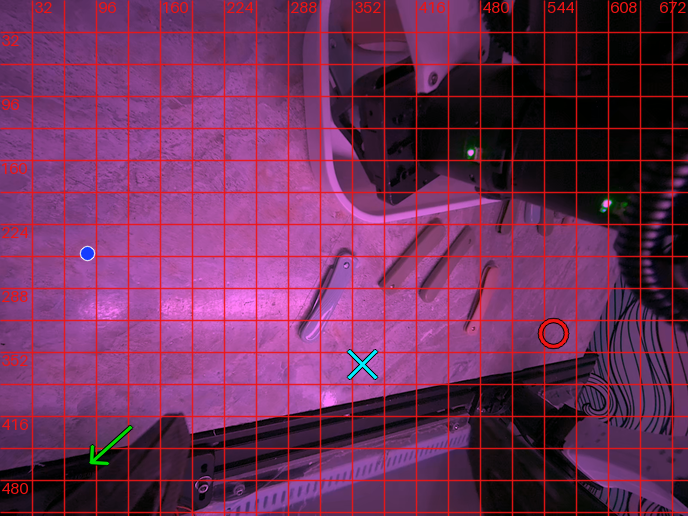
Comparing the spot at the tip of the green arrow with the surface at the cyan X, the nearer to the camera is the spot at the tip of the green arrow.
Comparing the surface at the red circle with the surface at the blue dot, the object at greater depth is the surface at the red circle.
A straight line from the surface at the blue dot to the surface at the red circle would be sixty-nine centimetres long.
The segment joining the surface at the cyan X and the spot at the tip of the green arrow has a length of twenty-seven centimetres.
